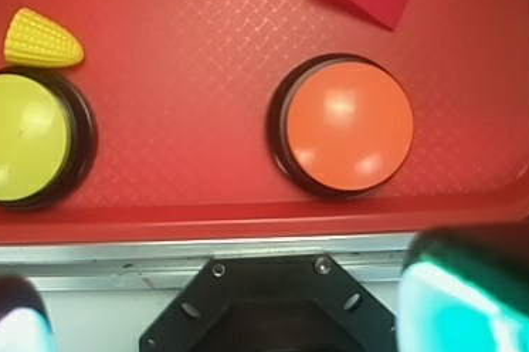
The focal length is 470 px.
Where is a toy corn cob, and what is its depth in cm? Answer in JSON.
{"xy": [41, 41], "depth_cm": 27.7}
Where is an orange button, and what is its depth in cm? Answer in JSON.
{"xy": [341, 122], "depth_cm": 27.6}
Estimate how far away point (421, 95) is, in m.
0.302
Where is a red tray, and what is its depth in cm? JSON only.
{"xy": [227, 200], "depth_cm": 29.8}
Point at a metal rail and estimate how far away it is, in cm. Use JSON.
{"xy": [227, 247], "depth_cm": 29.1}
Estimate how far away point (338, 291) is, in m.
0.273
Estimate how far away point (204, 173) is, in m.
0.297
